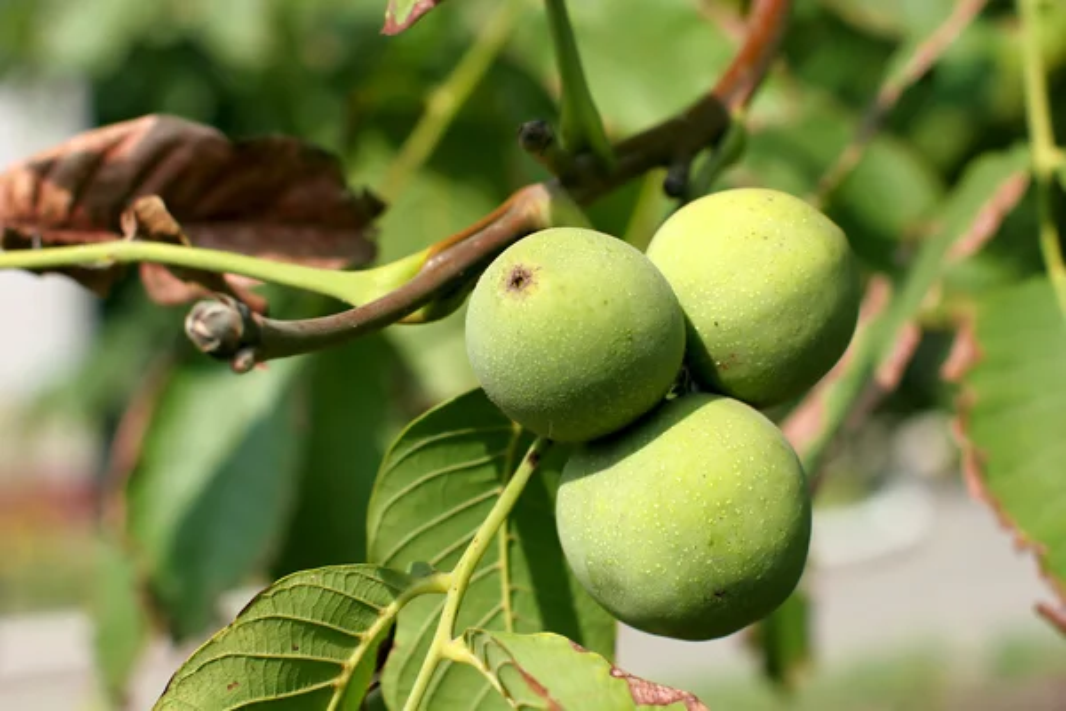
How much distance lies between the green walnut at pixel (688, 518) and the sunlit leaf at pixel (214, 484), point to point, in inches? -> 8.5 inches.
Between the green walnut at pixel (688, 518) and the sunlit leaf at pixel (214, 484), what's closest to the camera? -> The green walnut.
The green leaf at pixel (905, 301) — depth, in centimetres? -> 46.1 centimetres.
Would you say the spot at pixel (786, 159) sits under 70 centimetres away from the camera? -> Yes.
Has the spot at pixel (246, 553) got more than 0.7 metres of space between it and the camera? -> No.
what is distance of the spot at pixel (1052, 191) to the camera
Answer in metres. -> 0.458 metres.
